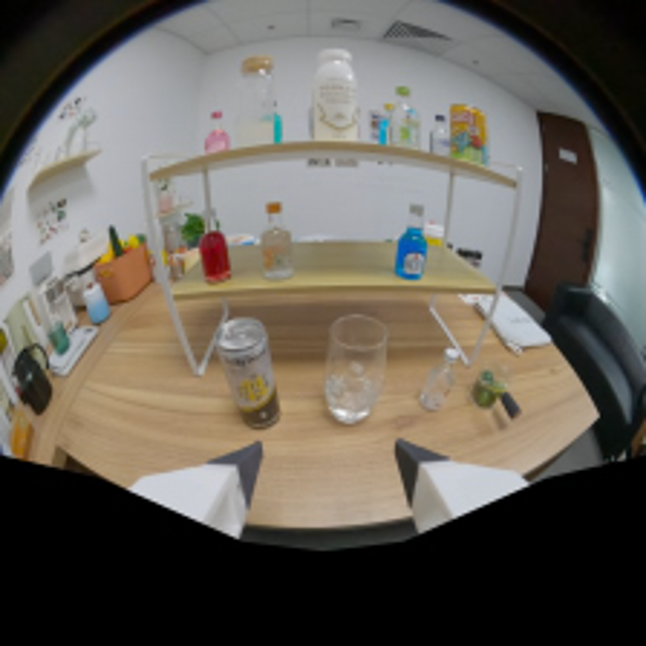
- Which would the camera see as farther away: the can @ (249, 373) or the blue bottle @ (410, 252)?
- Farther: the blue bottle
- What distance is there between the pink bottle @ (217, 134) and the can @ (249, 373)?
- Somewhere around 357 mm.
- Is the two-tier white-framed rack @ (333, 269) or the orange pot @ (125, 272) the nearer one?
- I'd say the two-tier white-framed rack.
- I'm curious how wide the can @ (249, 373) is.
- I'd say 50 mm.
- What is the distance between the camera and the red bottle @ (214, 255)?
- It's 292 mm away.
